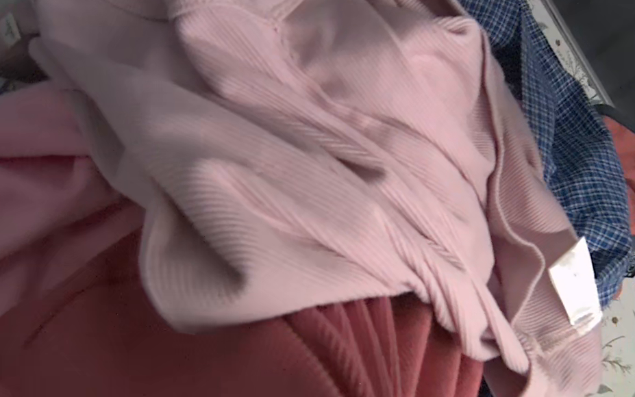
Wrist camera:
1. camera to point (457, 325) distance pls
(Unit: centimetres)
It's roughly 16.4 cm from the lens.
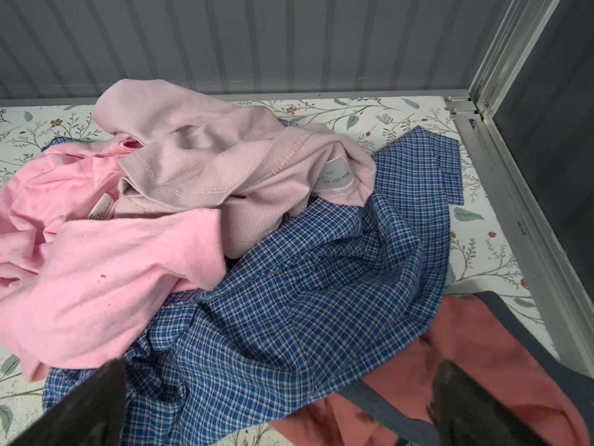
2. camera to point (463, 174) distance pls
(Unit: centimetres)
It's roughly 38.6 cm from the lens.
